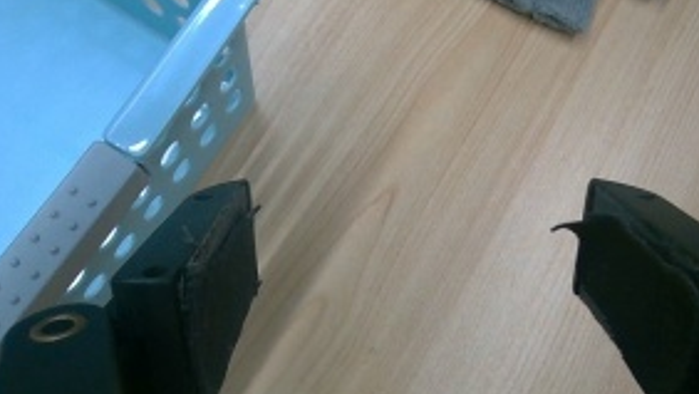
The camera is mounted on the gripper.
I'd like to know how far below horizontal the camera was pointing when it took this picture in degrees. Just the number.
74
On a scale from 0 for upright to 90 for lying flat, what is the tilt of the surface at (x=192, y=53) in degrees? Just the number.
85
